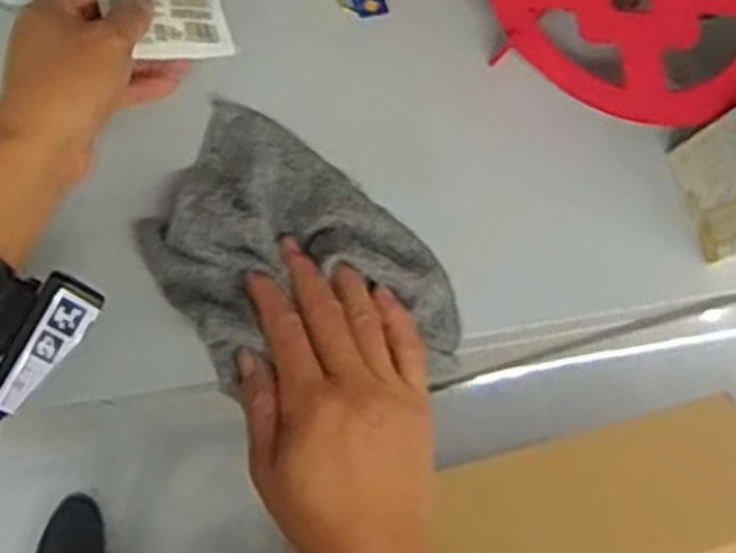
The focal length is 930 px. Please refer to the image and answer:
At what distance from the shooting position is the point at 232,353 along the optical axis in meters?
0.503

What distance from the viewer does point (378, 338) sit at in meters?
0.498

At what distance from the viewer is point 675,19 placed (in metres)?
0.486

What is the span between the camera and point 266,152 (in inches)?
20.60

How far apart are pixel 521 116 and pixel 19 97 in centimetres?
32.7

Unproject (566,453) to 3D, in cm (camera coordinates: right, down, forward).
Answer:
(26.0, 23.3, 136.2)

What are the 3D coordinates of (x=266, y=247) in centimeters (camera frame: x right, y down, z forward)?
(-5.6, -1.6, 50.0)

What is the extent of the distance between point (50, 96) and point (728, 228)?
1.178ft

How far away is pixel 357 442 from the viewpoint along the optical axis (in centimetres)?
47.1

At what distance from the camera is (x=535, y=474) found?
136.6 centimetres

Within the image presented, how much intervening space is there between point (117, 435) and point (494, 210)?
99.7 centimetres

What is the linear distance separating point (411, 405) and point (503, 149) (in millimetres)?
210

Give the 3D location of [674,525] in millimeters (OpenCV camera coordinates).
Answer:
(365, 297, 1264)

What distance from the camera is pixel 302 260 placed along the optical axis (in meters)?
0.502

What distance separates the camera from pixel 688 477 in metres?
1.280

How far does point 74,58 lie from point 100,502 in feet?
3.593

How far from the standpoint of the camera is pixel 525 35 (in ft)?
1.797
